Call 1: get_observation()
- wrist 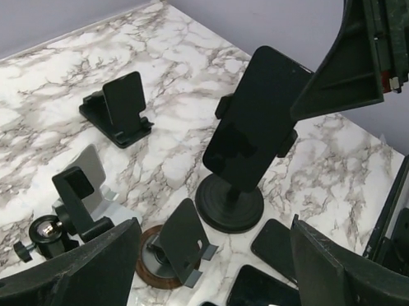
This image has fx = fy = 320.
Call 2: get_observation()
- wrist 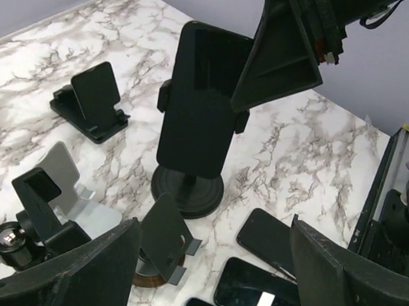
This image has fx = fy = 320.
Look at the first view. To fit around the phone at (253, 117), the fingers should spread 69 millimeters.
